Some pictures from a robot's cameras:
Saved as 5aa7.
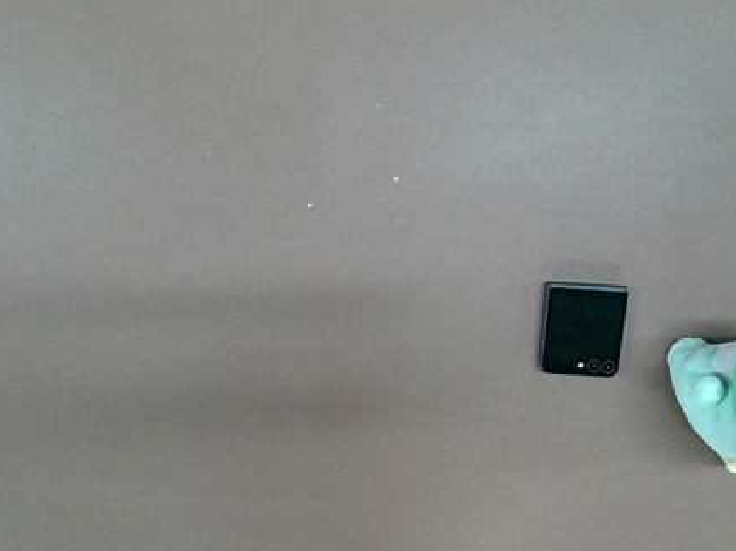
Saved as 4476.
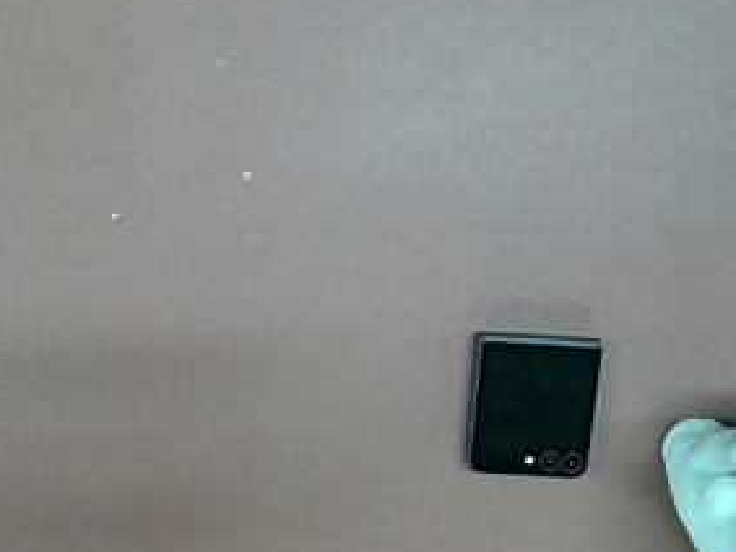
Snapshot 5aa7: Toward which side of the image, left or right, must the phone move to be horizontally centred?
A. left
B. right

A. left

